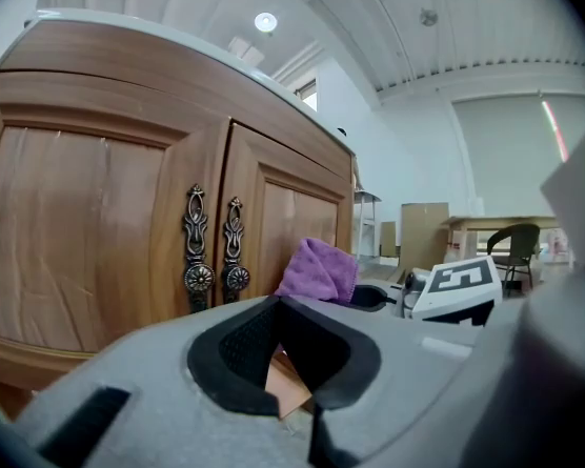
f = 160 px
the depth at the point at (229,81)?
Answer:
Approx. 4.8 in
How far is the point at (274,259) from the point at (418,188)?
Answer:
Approx. 96.2 in
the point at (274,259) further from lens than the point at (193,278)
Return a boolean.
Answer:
True
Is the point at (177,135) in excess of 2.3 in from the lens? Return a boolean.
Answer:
True
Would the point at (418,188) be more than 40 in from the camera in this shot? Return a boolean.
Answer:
True
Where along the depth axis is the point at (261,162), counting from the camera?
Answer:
Approx. 6.4 in
